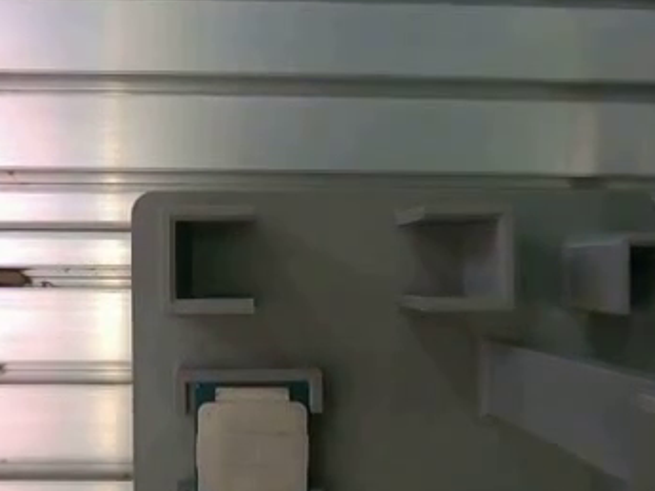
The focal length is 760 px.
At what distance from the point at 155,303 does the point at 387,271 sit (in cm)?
9.5

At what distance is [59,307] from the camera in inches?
11.69

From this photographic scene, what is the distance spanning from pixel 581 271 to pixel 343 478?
0.13 metres

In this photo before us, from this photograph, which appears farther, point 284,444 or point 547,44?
point 547,44

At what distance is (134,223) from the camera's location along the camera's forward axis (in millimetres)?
297

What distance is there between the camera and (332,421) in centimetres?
30.7

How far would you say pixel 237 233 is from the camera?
30.2 cm

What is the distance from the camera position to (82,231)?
11.79 inches

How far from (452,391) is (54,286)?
16.9cm

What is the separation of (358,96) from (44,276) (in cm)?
15.0

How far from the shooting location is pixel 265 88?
1.026 ft

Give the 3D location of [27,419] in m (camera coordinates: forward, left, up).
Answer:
(0.294, 0.122, -0.071)

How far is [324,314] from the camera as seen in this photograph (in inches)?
12.08

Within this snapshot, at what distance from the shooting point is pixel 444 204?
28.0 cm

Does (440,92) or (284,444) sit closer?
(284,444)

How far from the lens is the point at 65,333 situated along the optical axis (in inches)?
11.69

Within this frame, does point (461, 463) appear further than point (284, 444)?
Yes

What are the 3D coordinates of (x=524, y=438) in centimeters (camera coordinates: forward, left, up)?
(31.9, -8.1, -8.0)

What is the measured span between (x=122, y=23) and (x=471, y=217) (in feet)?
0.52

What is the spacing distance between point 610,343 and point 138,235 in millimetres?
200

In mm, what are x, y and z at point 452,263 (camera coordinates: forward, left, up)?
(315, -50, -8)
